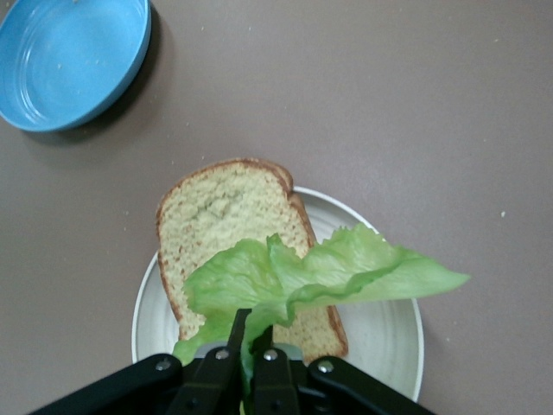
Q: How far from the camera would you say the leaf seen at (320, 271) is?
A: 16.0 centimetres
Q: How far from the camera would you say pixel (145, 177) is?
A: 30.3 centimetres
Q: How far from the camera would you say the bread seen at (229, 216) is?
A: 22.5 centimetres
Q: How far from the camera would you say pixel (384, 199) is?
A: 24.2 centimetres
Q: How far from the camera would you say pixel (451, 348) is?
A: 21.1 centimetres
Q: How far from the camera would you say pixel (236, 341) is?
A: 12.8 centimetres
